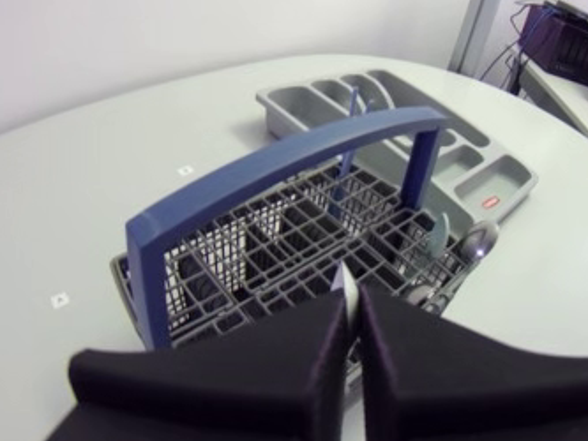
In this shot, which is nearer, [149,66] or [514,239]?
[514,239]

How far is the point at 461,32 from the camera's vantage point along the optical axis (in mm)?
871

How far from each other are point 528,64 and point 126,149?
1.29 m

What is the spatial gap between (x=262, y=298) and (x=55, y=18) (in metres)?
0.56

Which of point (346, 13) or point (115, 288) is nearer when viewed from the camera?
point (115, 288)

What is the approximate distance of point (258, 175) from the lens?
0.536 feet

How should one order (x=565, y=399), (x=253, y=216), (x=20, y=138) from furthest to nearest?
(x=20, y=138)
(x=253, y=216)
(x=565, y=399)

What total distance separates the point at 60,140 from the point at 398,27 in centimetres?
91.8

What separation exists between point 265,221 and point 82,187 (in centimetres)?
30.4

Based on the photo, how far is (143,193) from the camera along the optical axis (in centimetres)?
46.3

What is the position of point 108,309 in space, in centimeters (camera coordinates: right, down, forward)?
(-17.7, 8.5, 34.5)

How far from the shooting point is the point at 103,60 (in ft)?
1.92

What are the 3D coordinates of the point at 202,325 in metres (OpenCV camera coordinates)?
(-0.051, 0.058, 0.212)

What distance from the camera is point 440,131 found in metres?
0.25

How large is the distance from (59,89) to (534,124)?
950mm

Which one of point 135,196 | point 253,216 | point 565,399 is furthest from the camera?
point 135,196

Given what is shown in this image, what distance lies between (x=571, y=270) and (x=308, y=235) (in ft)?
1.28

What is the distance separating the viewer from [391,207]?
1.000 ft

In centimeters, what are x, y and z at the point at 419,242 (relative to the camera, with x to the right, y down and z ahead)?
(9.0, 1.7, 28.0)

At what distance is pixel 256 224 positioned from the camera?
0.914 feet

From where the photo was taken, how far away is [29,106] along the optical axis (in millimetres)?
539

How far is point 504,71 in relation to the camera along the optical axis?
54.87 inches
